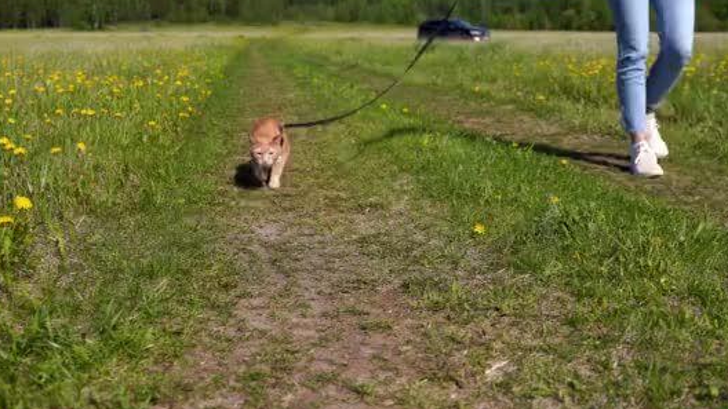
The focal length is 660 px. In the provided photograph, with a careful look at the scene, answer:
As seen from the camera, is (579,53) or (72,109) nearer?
(72,109)

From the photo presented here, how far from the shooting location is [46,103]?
6.13m

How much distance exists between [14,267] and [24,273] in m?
0.05

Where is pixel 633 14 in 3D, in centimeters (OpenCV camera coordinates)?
(185, -131, 453)

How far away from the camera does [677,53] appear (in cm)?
460

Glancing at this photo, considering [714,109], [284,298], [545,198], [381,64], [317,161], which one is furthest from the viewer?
[381,64]

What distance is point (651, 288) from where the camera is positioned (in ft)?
8.37

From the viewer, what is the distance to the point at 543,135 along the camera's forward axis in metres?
6.82

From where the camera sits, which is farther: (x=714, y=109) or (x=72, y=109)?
(x=714, y=109)

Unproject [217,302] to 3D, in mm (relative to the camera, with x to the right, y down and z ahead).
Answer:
(-587, 391, 2629)

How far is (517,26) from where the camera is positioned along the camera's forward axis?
65380mm

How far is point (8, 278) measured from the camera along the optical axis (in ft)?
8.68

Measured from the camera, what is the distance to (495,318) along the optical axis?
2.47 m

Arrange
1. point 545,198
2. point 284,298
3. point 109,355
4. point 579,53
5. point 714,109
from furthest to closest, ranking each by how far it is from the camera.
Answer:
point 579,53, point 714,109, point 545,198, point 284,298, point 109,355

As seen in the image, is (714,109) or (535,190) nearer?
(535,190)

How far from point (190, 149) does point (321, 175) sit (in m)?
1.43

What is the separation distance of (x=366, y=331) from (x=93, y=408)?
3.13 ft

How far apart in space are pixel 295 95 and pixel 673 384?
922 cm

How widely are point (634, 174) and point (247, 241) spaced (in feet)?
9.86

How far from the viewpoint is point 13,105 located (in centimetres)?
602

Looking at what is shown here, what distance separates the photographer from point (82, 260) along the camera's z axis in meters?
3.05

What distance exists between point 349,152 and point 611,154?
2267 millimetres

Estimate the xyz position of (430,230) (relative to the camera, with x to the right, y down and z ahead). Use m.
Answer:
(0.36, 0.14, 3.58)
